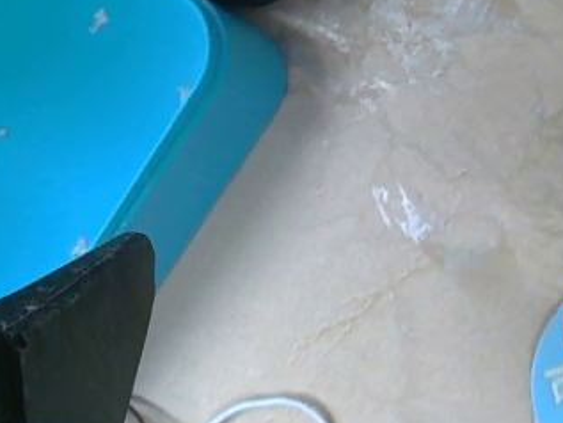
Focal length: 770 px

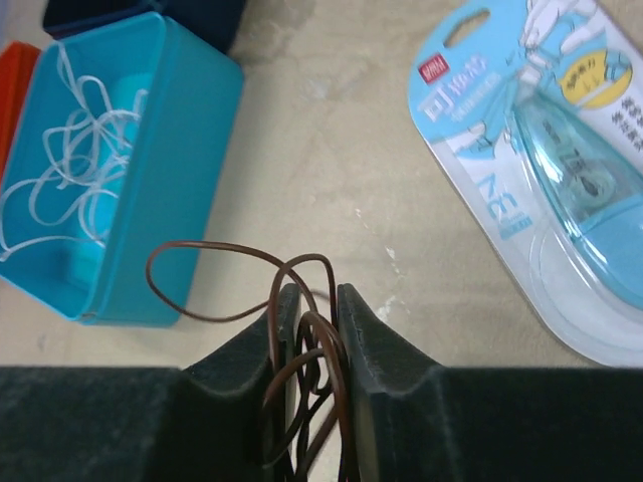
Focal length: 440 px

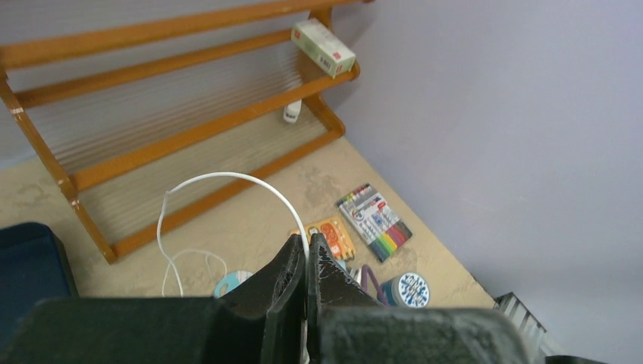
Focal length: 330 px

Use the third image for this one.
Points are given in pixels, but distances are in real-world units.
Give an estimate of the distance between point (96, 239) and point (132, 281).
approx. 3.0 inches
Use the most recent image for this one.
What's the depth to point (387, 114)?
approx. 27.4 inches
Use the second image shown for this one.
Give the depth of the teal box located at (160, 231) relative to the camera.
approx. 10.0 inches
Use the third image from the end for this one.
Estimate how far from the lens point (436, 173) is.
approx. 10.4 inches
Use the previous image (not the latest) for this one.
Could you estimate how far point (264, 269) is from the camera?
approx. 9.6 inches
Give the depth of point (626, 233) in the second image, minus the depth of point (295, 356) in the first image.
-6.0 inches
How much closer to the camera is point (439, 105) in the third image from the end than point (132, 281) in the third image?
7.6 inches
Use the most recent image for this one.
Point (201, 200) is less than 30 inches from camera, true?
yes
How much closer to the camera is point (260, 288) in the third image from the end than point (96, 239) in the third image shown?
5.6 inches
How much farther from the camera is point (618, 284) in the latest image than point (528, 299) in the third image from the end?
11.0 inches
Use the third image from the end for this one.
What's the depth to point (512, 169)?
approx. 10.1 inches
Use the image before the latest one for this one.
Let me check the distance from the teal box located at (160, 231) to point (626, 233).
approx. 8.8 inches
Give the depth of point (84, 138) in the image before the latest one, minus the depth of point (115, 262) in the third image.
-3.2 inches
